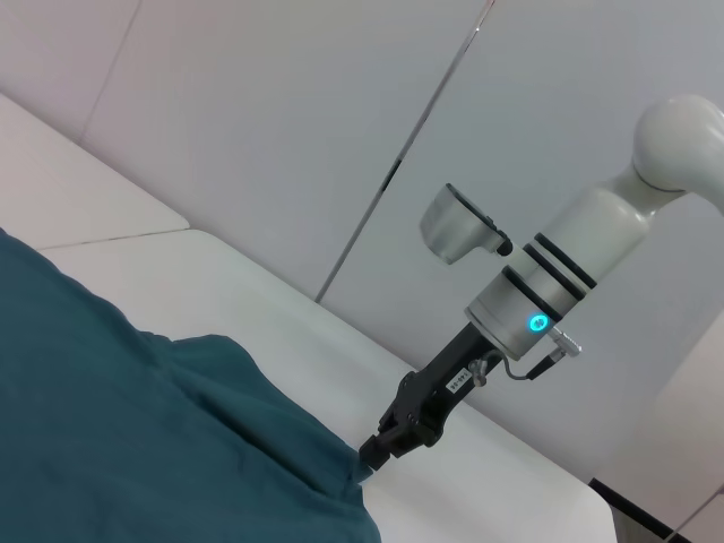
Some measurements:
Prompt: How far is the shirt at (114,430) from me, looking through this camera?
Options: 160.9 cm | 83.6 cm | 43.5 cm
Response: 43.5 cm

Prompt: How far is the spot at (333,89) from me, looking through this camera?
Options: 124.2 cm | 80.5 cm | 191.6 cm | 295.6 cm
Response: 80.5 cm

Prompt: How far is the spot at (279,346) from me, looking through this camera?
Options: 67.6 cm | 98.4 cm | 46.5 cm | 143.1 cm
Response: 67.6 cm

